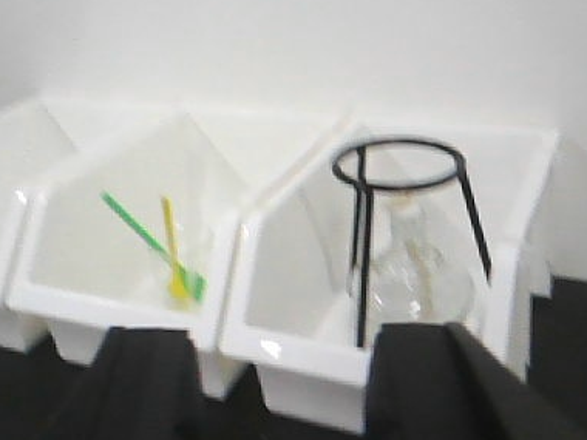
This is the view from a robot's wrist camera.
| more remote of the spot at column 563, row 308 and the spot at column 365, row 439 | spot at column 563, row 308 |
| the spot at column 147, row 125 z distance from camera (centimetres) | 63 |
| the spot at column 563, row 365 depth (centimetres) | 50 |
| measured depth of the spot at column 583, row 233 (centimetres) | 57 |
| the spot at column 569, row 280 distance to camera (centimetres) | 59 |
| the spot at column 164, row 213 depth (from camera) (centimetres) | 61 |
